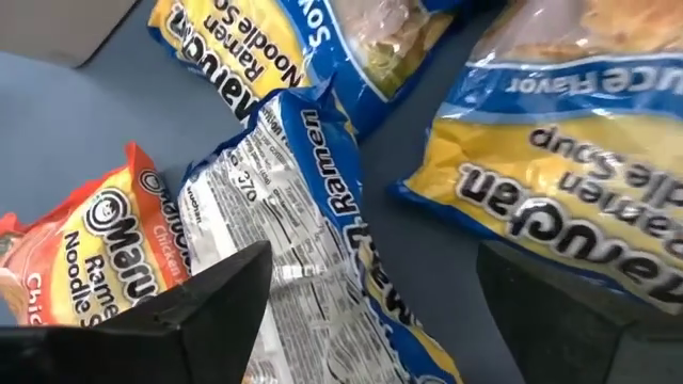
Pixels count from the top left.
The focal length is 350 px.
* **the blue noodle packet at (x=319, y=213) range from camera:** 5 in
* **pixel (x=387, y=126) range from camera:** 6 in
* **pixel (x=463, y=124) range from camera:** 5 in
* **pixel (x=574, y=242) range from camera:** 4 in
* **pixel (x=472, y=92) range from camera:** 5 in
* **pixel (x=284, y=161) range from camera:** 5 in
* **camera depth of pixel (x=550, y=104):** 4 in
